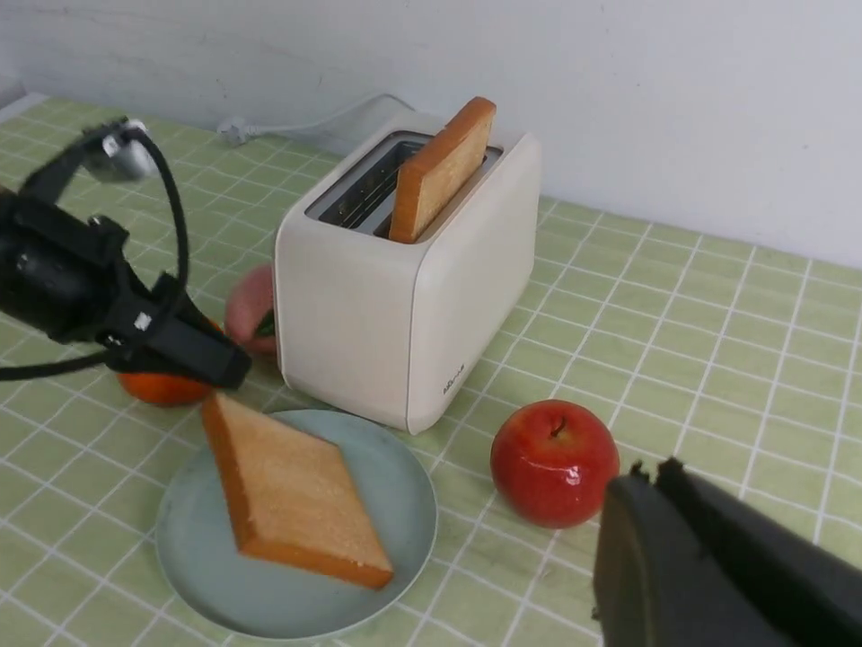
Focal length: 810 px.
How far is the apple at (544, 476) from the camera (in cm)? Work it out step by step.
Real size ≈ 8.1 cm
Opposite edges: (524, 519), (580, 406)
Size in the image = √((580 - 524)² + (519 - 406)²) = 126 px
Distance = focal length · real size / size in the image = 810 · 8.1 / 126 = 52.1 cm
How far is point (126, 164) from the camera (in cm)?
45.0
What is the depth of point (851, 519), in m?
0.536
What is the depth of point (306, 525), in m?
0.472
